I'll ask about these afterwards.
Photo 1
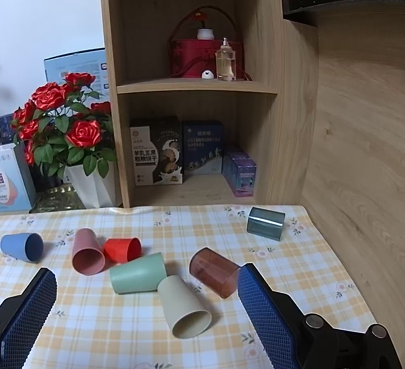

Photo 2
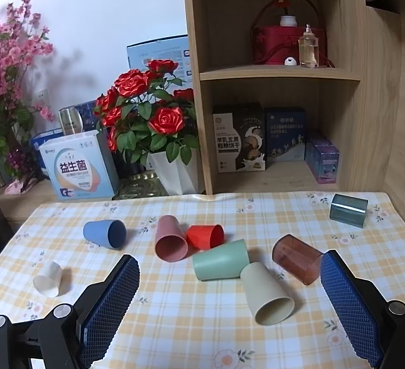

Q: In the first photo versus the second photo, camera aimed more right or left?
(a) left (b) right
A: (b)
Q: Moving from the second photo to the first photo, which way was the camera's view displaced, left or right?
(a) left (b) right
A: (b)
